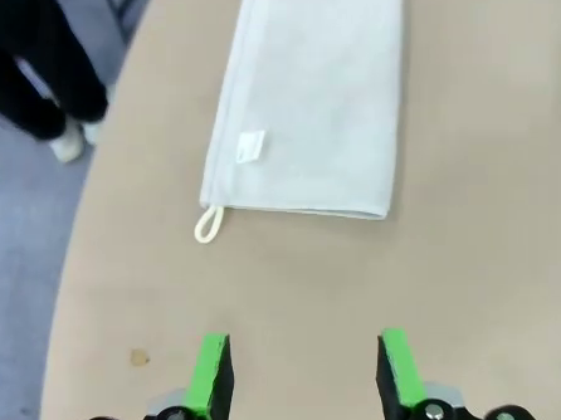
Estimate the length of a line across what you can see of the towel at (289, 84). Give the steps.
True size ≈ 17.6 cm
Endpoints: (224, 80), (399, 91)
Size in pixels = √((399 - 224)² + (91 - 80)²) = 175 px
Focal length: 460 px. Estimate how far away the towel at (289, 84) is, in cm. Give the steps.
Depth = focal length · true size / size in pixels = 460 · 17.6 / 175 = 46.3 cm
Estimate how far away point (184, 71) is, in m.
0.453
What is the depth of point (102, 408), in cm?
37.7
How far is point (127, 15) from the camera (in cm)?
147.0
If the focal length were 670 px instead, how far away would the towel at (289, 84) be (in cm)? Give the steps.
Depth = focal length · true size / size in pixels = 670 · 17.6 / 175 = 67.4 cm
